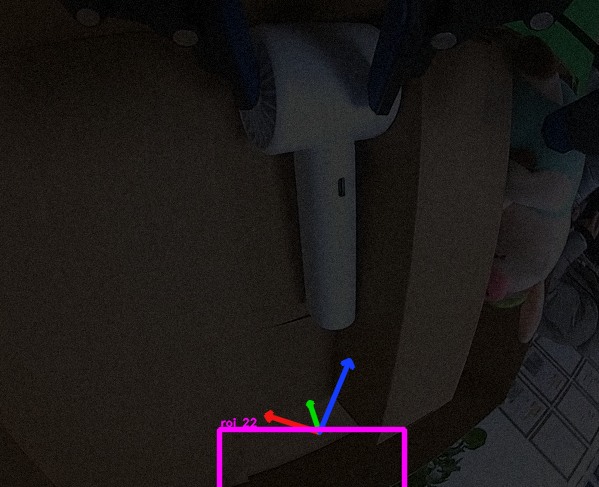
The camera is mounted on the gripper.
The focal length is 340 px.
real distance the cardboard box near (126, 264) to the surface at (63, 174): 0.059 m
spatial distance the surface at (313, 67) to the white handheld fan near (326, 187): 0.055 m
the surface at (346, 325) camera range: 0.203 m
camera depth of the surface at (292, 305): 0.225 m
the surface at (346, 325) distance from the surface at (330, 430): 0.189 m
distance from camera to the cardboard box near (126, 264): 0.165 m
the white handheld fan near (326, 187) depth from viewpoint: 0.147 m
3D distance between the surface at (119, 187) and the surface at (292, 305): 0.132 m
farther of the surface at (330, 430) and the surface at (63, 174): The surface at (330, 430)
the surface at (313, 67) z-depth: 0.106 m
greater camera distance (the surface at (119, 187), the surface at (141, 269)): The surface at (141, 269)
